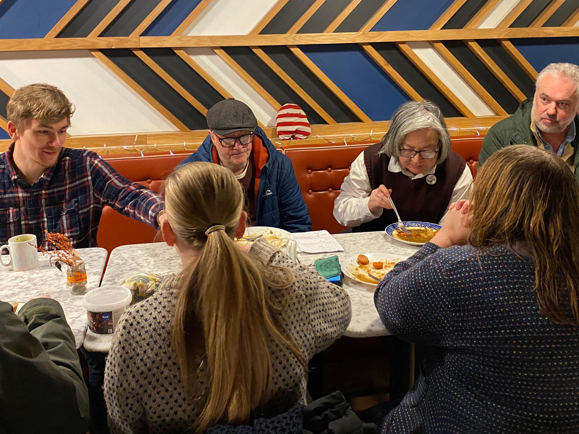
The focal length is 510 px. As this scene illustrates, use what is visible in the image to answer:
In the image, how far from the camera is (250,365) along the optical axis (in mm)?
1042

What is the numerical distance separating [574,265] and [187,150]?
2588mm

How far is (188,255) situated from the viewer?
1.16 m

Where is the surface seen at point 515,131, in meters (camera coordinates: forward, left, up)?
(2.77, -1.20, 0.46)

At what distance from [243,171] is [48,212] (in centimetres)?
93

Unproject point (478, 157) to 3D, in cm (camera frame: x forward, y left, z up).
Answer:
(318, -115, 36)

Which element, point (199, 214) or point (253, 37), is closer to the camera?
point (199, 214)

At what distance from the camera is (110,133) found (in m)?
3.65

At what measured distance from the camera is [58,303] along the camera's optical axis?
54.4 inches

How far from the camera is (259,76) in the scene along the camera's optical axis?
3.73m

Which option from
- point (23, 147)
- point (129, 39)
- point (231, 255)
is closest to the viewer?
point (231, 255)

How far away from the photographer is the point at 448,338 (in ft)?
3.86

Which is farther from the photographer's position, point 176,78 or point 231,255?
point 176,78

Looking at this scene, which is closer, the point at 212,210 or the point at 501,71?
the point at 212,210

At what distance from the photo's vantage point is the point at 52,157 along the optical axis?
7.02ft

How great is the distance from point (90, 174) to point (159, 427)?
1.52 metres

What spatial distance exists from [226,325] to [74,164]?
1589 millimetres

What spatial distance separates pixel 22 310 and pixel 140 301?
1.11 ft

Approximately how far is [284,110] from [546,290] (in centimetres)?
273

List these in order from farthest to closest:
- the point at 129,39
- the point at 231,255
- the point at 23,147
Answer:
the point at 129,39 > the point at 23,147 > the point at 231,255

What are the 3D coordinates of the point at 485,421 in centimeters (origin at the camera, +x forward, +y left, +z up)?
(114, -43, -45)

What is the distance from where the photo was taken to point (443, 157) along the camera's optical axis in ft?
8.29

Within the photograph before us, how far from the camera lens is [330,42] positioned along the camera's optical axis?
12.1 feet
